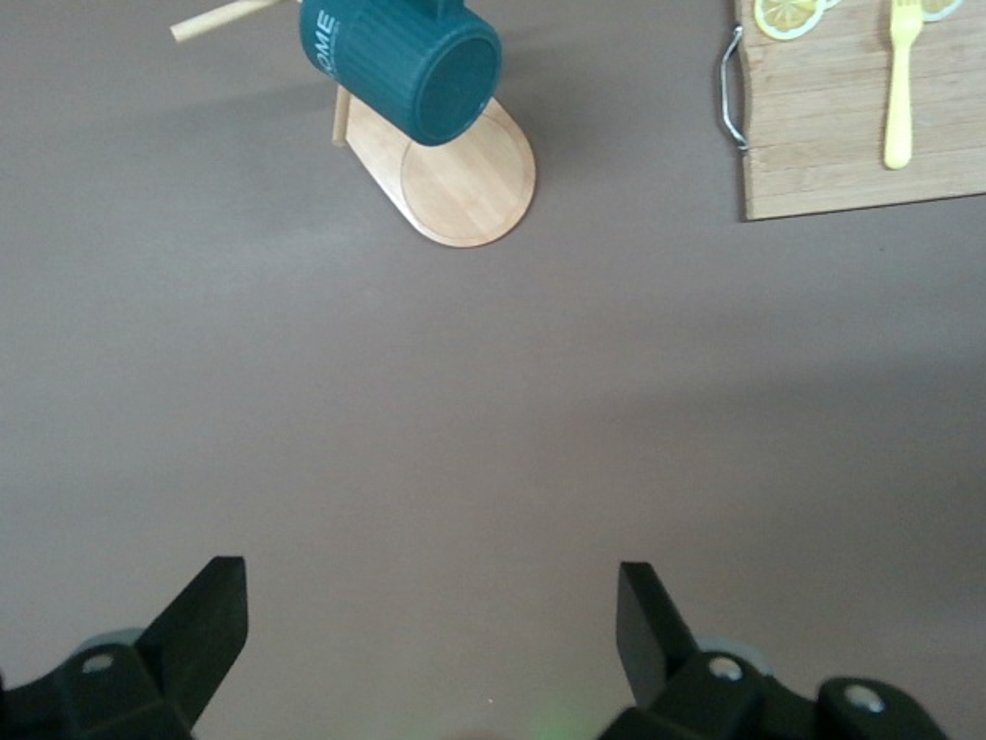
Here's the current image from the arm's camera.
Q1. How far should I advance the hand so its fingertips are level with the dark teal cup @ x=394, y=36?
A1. 7.5 in

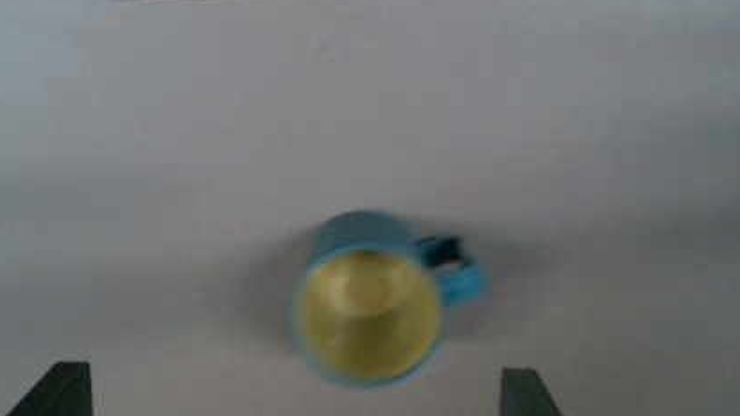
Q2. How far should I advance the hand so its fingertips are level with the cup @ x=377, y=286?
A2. 11.0 in

